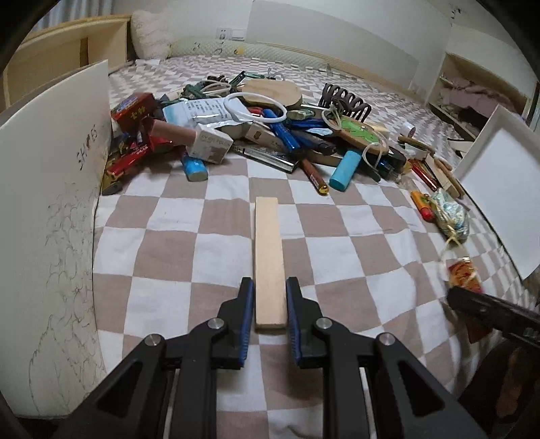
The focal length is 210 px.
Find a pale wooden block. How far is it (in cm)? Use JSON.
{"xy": [268, 263], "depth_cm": 12.7}
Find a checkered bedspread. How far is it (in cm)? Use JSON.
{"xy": [189, 257], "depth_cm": 12.7}
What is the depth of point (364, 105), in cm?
26.4
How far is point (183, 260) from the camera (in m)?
0.12
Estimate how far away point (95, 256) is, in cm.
11.0
